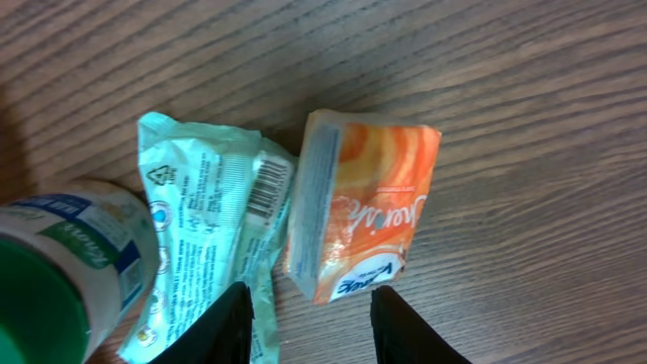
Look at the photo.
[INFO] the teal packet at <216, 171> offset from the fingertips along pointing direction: 5.6 cm.
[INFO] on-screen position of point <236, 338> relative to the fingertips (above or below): Below.
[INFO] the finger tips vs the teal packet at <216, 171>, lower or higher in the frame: Lower.
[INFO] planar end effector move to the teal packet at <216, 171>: 4.4 cm left and 1.7 cm up.
